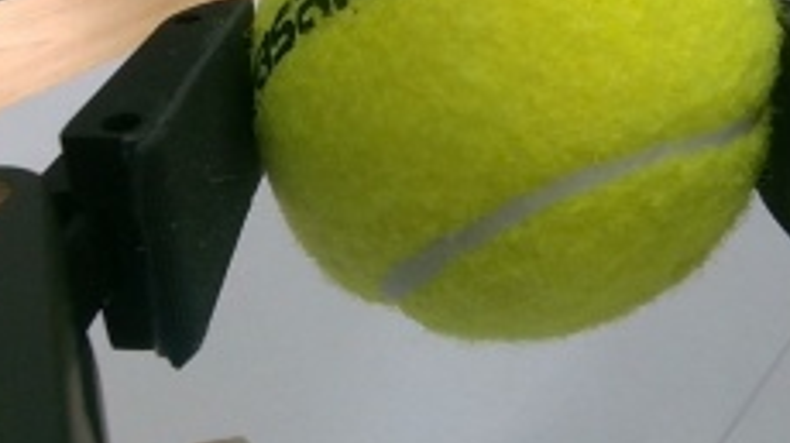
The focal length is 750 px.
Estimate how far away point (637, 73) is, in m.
0.064
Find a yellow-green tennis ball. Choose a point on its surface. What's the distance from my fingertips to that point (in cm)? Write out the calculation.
Where the fingertips would meet: at (489, 81), depth ≈ 10.8 cm
Yellow-green tennis ball: at (520, 29), depth ≈ 6.3 cm
Ahead = object depth - fingertip depth = 6.3 - 10.8 = -4.5 cm
Right of the fingertips ≈ 0.1 cm
Down from the fingertips ≈ -0.2 cm
Straight-line distance = √(ahead² + right² + down²) = √((-4.5)² + 0.1² + (-0.2)²) = 4.5 cm
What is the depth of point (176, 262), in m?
0.076
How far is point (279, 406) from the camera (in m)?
0.249
